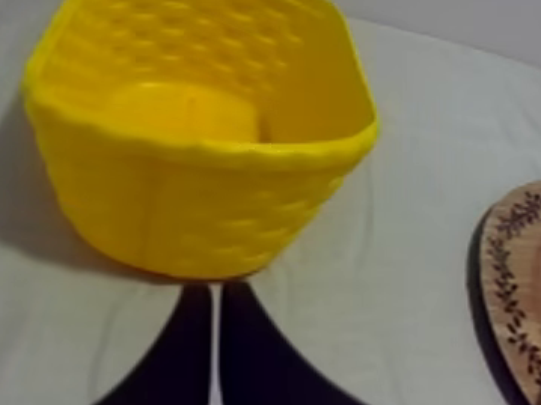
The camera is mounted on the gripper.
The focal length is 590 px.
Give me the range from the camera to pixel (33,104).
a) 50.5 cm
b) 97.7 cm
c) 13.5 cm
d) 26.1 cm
d
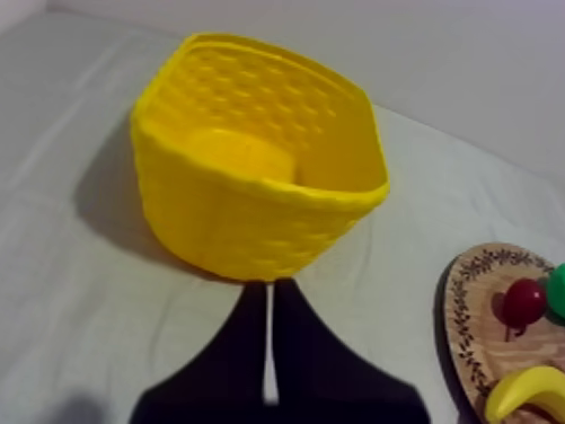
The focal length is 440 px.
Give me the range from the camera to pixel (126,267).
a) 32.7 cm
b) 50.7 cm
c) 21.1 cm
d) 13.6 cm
a
